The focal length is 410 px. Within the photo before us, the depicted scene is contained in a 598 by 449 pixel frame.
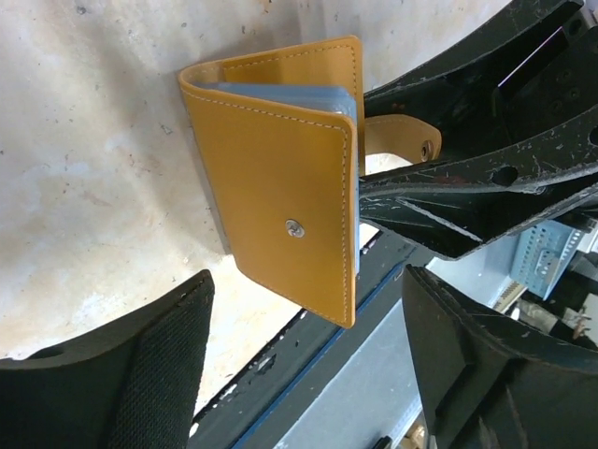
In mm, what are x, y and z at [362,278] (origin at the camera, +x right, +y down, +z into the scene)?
(55, 47, 352)

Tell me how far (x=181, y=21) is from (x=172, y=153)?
0.169 feet

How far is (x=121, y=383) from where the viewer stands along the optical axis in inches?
3.07

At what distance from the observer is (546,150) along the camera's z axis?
14.0cm

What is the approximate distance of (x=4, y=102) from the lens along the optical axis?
125mm

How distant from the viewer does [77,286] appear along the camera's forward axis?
16.7cm

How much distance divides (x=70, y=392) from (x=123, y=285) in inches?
4.98

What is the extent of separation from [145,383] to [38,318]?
10.0 centimetres

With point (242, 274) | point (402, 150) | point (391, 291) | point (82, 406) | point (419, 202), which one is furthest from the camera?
point (391, 291)

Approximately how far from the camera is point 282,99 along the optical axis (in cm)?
13.7

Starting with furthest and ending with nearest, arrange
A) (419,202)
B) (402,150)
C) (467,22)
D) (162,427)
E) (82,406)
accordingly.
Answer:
(467,22)
(402,150)
(419,202)
(162,427)
(82,406)

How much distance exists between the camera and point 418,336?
12.5 cm

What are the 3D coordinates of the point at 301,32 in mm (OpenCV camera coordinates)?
(1, -93, 195)

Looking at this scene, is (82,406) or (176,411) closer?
(82,406)

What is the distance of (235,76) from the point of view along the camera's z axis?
0.16 metres

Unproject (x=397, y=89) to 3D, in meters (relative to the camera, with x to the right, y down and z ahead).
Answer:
(0.046, -0.062, 0.184)

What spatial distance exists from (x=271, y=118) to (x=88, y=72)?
0.06 m

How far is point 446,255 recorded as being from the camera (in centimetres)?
20.0

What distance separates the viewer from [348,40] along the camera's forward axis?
0.17 meters

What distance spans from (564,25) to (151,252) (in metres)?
0.20

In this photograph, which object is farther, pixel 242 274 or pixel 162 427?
pixel 242 274

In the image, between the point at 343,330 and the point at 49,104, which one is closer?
the point at 49,104

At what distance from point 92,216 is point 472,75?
170mm
